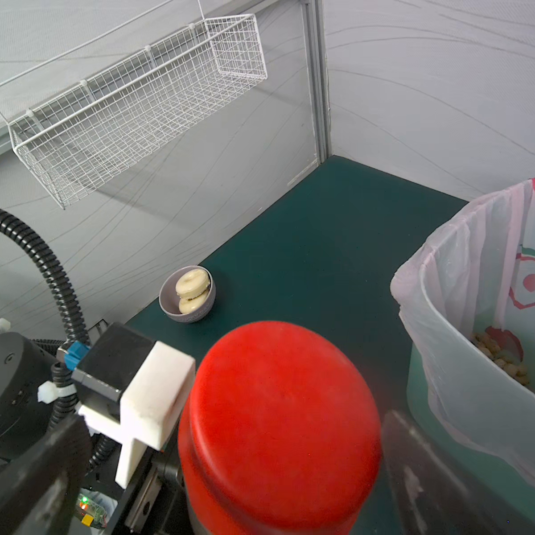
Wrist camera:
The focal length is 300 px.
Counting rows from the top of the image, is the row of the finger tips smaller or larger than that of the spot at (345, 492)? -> smaller
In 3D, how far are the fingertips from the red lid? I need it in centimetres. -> 1.6
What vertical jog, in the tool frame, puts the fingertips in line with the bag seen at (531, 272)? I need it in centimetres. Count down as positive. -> 6.3
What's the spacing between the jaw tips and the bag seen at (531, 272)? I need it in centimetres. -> 38.5
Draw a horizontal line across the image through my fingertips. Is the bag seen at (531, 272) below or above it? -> above
